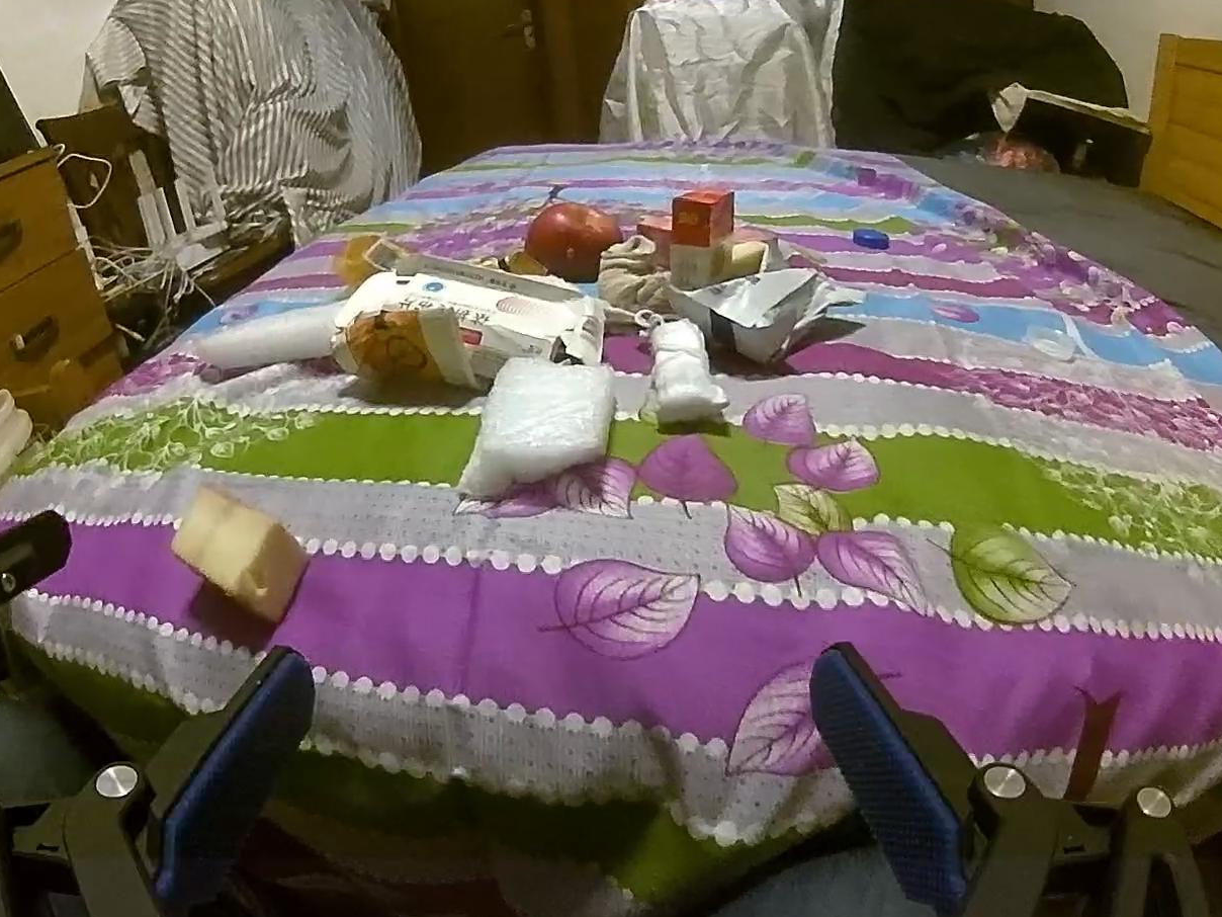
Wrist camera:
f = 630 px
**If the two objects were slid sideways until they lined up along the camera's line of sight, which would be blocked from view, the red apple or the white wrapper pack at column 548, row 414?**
the red apple

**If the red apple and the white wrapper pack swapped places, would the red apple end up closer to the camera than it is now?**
yes

